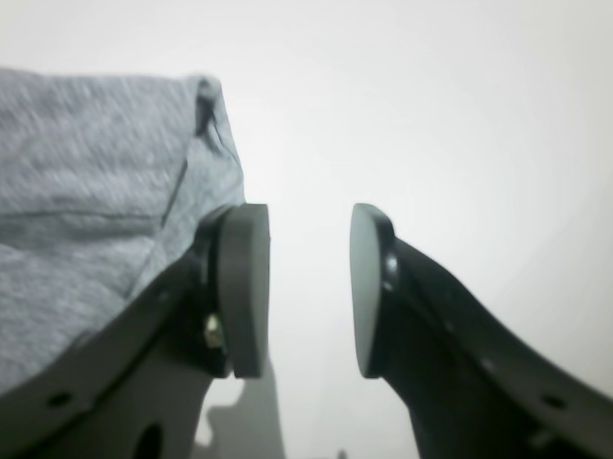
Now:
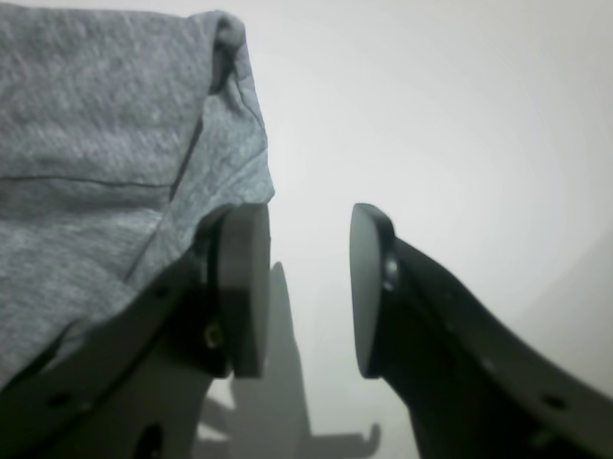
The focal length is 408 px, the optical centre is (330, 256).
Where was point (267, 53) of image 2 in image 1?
[241, 103]
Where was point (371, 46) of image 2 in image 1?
[328, 94]
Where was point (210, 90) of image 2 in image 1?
[194, 135]
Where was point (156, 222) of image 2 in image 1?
[150, 248]
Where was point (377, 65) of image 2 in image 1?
[335, 109]
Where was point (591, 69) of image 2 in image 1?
[516, 106]
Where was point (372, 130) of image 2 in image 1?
[333, 163]
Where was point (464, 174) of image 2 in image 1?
[414, 198]
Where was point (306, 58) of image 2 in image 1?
[274, 105]
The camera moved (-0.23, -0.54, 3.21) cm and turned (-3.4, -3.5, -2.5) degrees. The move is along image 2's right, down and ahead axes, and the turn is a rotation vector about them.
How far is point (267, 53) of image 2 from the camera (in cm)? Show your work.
Same point in image 1: (241, 103)
Lens distortion: small
Corrected for the turn = (241, 103) rotated by (3.4, 3.5, 2.5) degrees = (272, 73)
Shift in y = 73 - 53 = 20 px
Pixels from centre = 73 - 256 = -183 px
Depth = (focal length * move down - pixels from centre * move ahead) / shift = (408 * (-0.54) - (-183) * 3.21) / 20 = (-220.32 - (-587.43)) / 20 = 367.11 / 20 = 18.4 cm
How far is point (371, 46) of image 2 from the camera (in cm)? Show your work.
Same point in image 1: (328, 94)
Lens distortion: small
Corrected for the turn = (328, 94) rotated by (3.4, 3.5, 2.5) degrees = (361, 66)
Shift in y = 66 - 46 = 20 px
Pixels from centre = 66 - 256 = -190 px
Depth = (focal length * move down - pixels from centre * move ahead) / shift = (408 * (-0.54) - (-190) * 3.21) / 20 = (-220.32 - (-609.9)) / 20 = 389.58 / 20 = 19.5 cm
